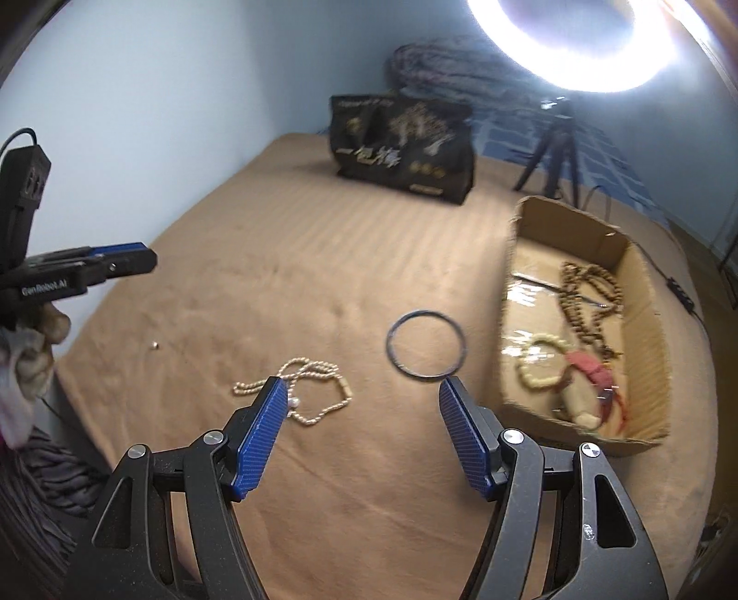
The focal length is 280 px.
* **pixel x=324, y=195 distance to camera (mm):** 423
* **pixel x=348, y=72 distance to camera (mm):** 702
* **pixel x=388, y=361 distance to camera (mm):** 243
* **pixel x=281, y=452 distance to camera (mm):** 203
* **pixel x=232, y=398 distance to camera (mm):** 236
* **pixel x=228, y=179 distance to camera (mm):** 525
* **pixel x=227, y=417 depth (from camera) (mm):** 224
